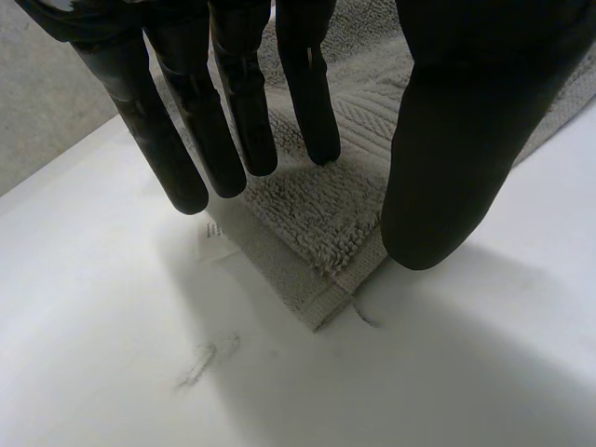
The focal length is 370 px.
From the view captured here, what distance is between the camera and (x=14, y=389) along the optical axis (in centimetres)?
16.5

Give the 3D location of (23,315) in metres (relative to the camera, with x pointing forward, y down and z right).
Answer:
(0.213, 0.052, -0.162)

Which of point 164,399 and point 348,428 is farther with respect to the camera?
point 164,399

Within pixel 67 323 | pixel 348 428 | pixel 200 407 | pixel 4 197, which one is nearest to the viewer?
pixel 348 428

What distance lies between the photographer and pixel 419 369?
0.095m

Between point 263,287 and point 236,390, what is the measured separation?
39mm

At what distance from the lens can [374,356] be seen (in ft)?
0.335

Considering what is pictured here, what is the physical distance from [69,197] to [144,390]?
11.47 inches

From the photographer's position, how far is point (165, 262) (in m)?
0.183

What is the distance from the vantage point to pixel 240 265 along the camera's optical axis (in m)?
0.154

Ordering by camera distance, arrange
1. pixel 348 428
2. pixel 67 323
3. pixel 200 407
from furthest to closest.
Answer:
pixel 67 323
pixel 200 407
pixel 348 428

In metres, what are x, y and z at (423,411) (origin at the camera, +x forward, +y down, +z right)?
(0.087, 0.044, 0.030)

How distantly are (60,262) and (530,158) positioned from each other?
0.274 m

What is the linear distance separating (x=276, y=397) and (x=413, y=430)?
3.9 centimetres

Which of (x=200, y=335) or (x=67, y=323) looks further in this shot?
(x=67, y=323)

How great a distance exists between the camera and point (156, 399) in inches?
4.88

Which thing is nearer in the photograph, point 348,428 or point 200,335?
point 348,428

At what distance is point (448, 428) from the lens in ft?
0.271

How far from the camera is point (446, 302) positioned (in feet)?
0.347

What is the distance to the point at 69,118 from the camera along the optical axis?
555mm

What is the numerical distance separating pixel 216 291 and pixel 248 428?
6.0cm

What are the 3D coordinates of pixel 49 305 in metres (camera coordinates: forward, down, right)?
(0.206, 0.045, -0.142)

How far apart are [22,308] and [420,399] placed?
0.237m
